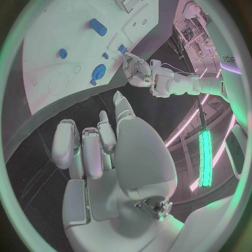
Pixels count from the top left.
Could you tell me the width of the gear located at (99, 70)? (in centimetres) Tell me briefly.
Side to side, the width of the gear located at (99, 70) is about 5.9 cm.
